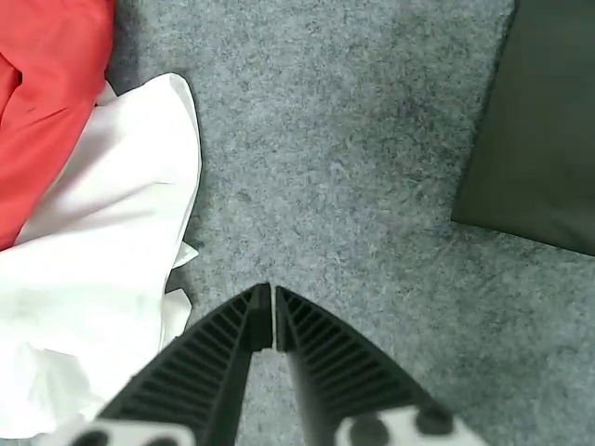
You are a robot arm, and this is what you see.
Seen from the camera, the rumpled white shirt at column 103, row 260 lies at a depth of 0.235 m.
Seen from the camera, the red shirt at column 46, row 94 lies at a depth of 0.226 m.
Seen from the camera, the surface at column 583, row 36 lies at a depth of 0.251 m.
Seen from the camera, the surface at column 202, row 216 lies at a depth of 0.274 m.
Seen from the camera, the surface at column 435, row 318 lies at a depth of 0.265 m.
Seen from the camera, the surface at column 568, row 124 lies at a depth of 0.254 m.
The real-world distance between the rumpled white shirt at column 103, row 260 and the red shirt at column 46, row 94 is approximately 0.094 m.
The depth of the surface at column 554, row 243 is 0.258 m.
